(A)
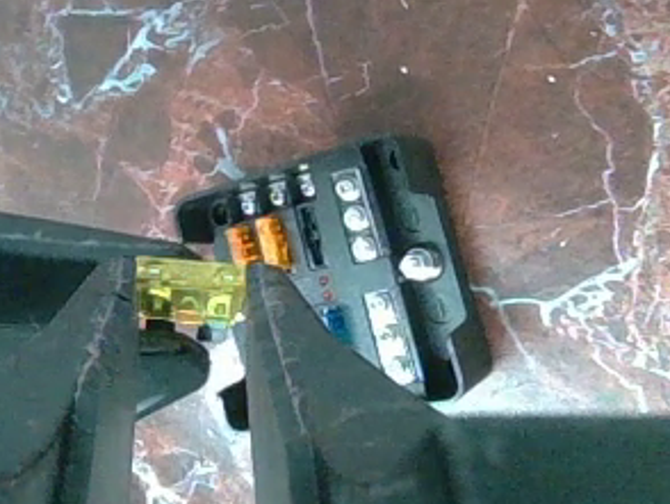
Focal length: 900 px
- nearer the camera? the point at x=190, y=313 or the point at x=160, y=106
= point at x=190, y=313
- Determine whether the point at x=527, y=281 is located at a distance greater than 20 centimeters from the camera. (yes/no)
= Yes.
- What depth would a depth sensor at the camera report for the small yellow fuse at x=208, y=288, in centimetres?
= 14.4
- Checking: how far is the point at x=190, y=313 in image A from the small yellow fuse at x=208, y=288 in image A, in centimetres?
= 0.5
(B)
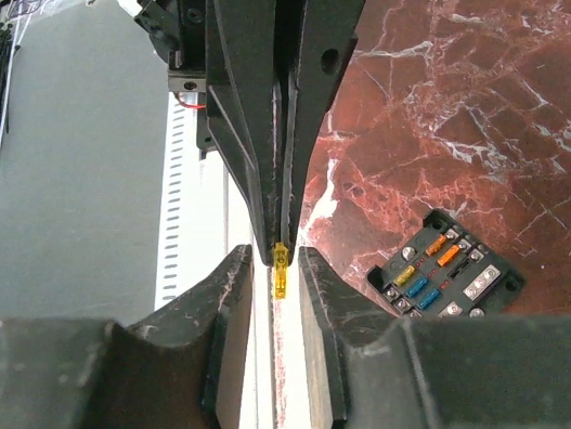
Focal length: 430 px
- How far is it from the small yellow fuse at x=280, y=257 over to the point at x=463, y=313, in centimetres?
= 21.4
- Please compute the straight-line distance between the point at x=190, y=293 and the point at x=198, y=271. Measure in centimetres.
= 35.3
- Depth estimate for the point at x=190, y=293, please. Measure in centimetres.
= 9.7
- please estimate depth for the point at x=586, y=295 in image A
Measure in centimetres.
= 28.8
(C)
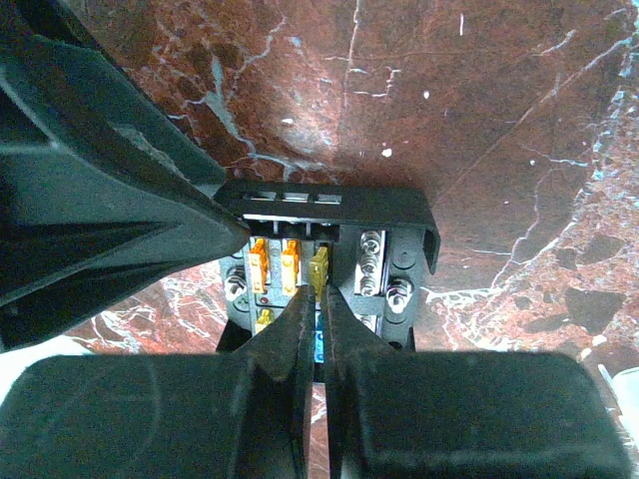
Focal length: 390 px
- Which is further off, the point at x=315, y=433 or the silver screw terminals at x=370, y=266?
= silver screw terminals at x=370, y=266
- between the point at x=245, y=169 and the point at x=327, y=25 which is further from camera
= point at x=245, y=169
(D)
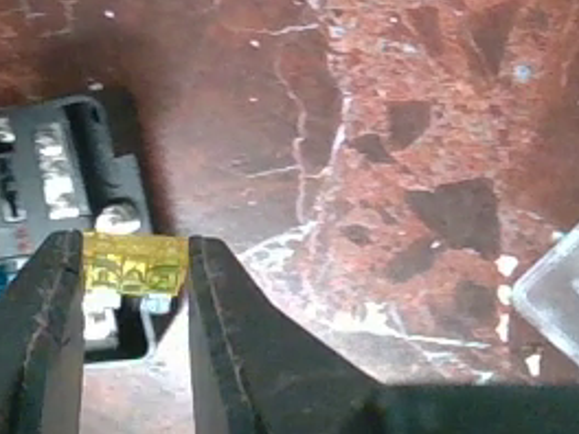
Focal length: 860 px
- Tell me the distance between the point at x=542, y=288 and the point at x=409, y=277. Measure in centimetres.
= 4.1
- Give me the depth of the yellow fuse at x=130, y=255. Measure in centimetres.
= 14.4
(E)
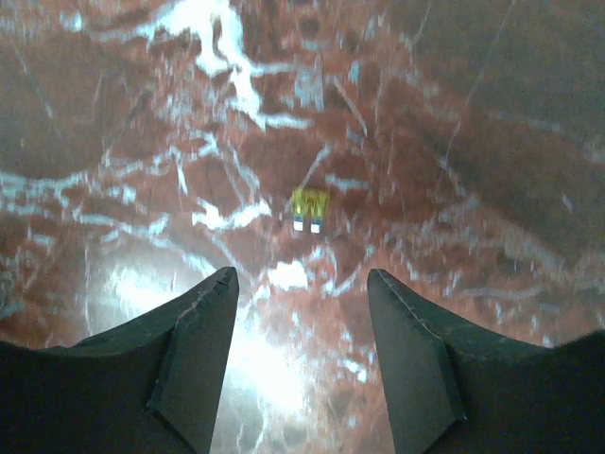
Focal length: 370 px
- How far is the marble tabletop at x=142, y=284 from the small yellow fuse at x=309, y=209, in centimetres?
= 10.2
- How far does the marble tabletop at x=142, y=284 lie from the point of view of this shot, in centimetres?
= 20.5
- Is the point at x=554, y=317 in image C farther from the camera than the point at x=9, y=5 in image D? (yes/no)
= No.
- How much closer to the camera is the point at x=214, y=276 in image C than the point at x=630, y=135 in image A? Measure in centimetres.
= 8.7
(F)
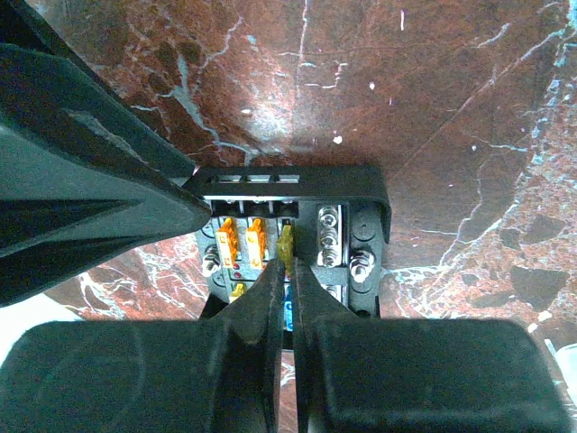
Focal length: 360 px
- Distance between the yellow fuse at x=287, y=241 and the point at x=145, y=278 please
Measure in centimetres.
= 10.9
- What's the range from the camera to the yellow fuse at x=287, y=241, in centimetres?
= 14.2
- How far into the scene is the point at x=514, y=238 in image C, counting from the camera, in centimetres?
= 16.3
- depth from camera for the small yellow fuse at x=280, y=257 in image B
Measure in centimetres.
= 16.2
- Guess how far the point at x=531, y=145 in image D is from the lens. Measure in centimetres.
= 26.5
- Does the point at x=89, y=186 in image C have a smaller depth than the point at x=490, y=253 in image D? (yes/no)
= Yes.
